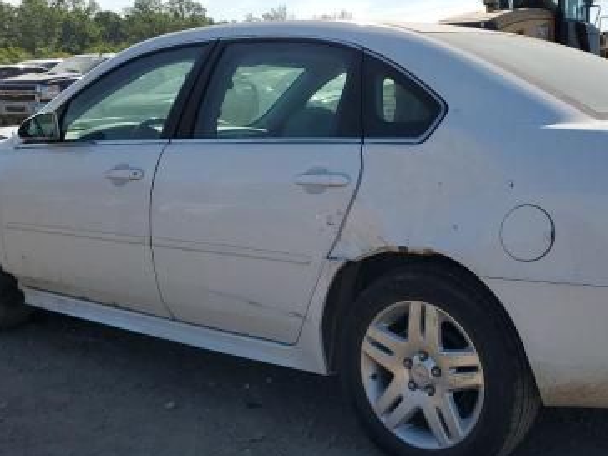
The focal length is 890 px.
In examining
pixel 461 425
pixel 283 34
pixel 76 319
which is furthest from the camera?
pixel 76 319

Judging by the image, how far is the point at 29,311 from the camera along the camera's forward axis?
5.18 metres

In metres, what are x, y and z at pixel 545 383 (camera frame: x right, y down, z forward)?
(0.79, 0.51, 2.85)

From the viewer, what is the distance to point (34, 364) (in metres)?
4.57

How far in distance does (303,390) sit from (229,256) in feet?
2.84

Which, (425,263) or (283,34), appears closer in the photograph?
(425,263)

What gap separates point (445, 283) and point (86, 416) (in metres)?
1.79

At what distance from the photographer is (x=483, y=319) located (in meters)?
2.90

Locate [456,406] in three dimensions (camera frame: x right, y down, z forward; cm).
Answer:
(54, 63, 310)

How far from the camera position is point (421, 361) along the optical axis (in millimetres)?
3122

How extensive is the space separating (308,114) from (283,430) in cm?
129

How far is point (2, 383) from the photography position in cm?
433

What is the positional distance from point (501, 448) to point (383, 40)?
1563 millimetres

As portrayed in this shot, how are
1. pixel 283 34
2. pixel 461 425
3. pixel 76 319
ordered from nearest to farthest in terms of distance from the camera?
1. pixel 461 425
2. pixel 283 34
3. pixel 76 319

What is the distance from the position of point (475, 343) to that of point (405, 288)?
1.06ft

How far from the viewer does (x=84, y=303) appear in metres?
4.45

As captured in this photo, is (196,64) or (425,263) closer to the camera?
(425,263)

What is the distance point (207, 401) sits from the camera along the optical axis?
4014 millimetres

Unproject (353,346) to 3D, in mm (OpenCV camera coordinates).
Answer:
(183, 439, 3288)

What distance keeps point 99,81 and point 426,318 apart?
7.23 feet

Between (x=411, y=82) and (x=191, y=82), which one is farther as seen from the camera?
(x=191, y=82)

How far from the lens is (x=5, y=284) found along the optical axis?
4.93m

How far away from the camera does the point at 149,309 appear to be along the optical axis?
411 cm
